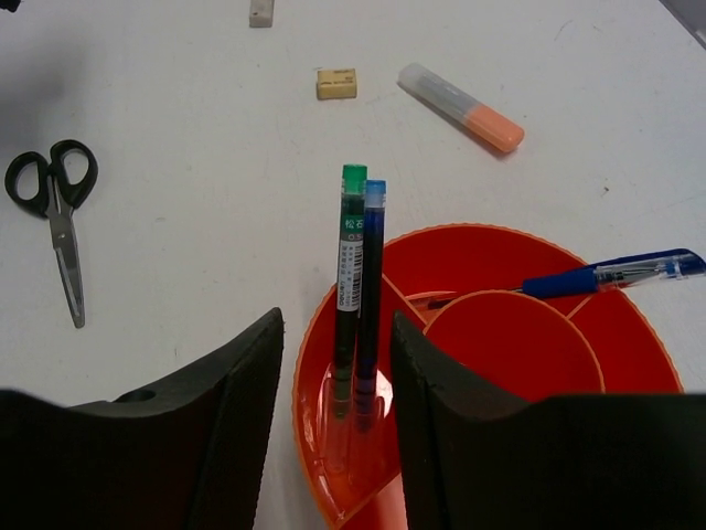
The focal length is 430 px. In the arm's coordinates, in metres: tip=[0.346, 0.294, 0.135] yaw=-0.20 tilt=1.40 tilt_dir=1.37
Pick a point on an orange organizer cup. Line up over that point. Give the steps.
Orange organizer cup: pixel (555, 345)
Where the gripper would land: (337, 353)
Offset right in the picture ~ 0.080 m
Offset up in the picture ~ -0.006 m
Picture right, in the arm's axes = (cos(yaw), sin(yaw)) = (cos(-0.20), sin(-0.20)) = (0.980, -0.199)
Picture up, in the arm's axes = (-sin(yaw), cos(yaw)) = (0.199, 0.980)
Move = offset right * picture right + offset up * picture up = 0.080 * (0.980, -0.199) + (-0.006) * (0.199, 0.980) = (0.077, -0.022) m
Goal = tip + move = (0.346, 0.294) + (0.077, -0.022) = (0.423, 0.272) m
Distance to move = sqrt(0.077**2 + (-0.022)**2) = 0.080 m
Lined up to begin with (within 0.02 m)? 0.080 >= 0.02, so no
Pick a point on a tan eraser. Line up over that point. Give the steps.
Tan eraser: pixel (334, 83)
Where the gripper would land: (337, 353)
Offset right in the picture ~ -0.009 m
Offset up in the picture ~ 0.252 m
Picture right, in the arm's axes = (cos(yaw), sin(yaw)) = (cos(-0.20), sin(-0.20)) = (0.980, -0.199)
Picture up, in the arm's axes = (-sin(yaw), cos(yaw)) = (0.199, 0.980)
Move = offset right * picture right + offset up * picture up = -0.009 * (0.980, -0.199) + 0.252 * (0.199, 0.980) = (0.041, 0.249) m
Goal = tip + move = (0.346, 0.294) + (0.041, 0.249) = (0.387, 0.543) m
Distance to move = sqrt(0.041**2 + 0.249**2) = 0.252 m
Lined up to begin with (within 0.02 m)? 0.252 >= 0.02, so no
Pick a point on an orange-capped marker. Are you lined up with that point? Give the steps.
Orange-capped marker: pixel (423, 83)
Where the gripper would land: (337, 353)
Offset right in the picture ~ 0.064 m
Offset up in the picture ~ 0.253 m
Picture right, in the arm's axes = (cos(yaw), sin(yaw)) = (cos(-0.20), sin(-0.20)) = (0.980, -0.199)
Picture up, in the arm's axes = (-sin(yaw), cos(yaw)) = (0.199, 0.980)
Move = offset right * picture right + offset up * picture up = 0.064 * (0.980, -0.199) + 0.253 * (0.199, 0.980) = (0.113, 0.235) m
Goal = tip + move = (0.346, 0.294) + (0.113, 0.235) = (0.459, 0.529) m
Distance to move = sqrt(0.113**2 + 0.235**2) = 0.261 m
Lined up (within 0.02 m)? 0.261 >= 0.02, so no
